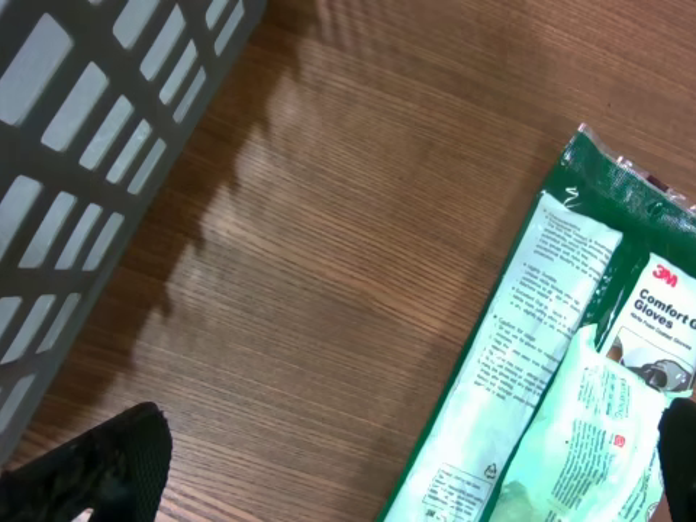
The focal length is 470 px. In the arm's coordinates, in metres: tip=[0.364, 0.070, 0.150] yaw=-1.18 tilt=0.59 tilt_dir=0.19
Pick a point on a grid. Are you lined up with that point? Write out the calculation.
Grid: pixel (87, 77)
Going straight down, the gripper lands at: (373, 361)
Error right in the image ≈ -0.090 m
Error up in the image ≈ 0.090 m
Image right, in the arm's axes = (cos(yaw), sin(yaw)) = (cos(-1.18), sin(-1.18)) = (0.381, -0.925)
Image up, in the arm's axes = (-sin(yaw), cos(yaw)) = (0.925, 0.381)
Move = error right × image right + error up × image up = -0.090 × (0.381, -0.925) + 0.090 × (0.925, 0.381) = (0.049, 0.118) m
Goal = tip + move = (0.364, 0.070) + (0.049, 0.118) = (0.413, 0.188) m
Length of the move = √(0.049² + 0.118²) = 0.128 m
Lined up (within 0.02 m)? 0.128 ≥ 0.02, so no
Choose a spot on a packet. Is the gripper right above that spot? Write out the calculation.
Packet: pixel (622, 266)
Going straight down, the gripper lands at: (373, 361)
Error right in the image ≈ 0.140 m
Error up in the image ≈ 0.055 m
Image right, in the arm's axes = (cos(yaw), sin(yaw)) = (cos(-1.18), sin(-1.18)) = (0.381, -0.925)
Image up, in the arm's axes = (-sin(yaw), cos(yaw)) = (0.925, 0.381)
Move = error right × image right + error up × image up = 0.140 × (0.381, -0.925) + 0.055 × (0.925, 0.381) = (0.104, -0.109) m
Goal = tip + move = (0.364, 0.070) + (0.104, -0.109) = (0.468, -0.039) m
Length of the move = √(0.104² + (-0.109)²) = 0.151 m
Lined up (within 0.02 m)? 0.151 ≥ 0.02, so no
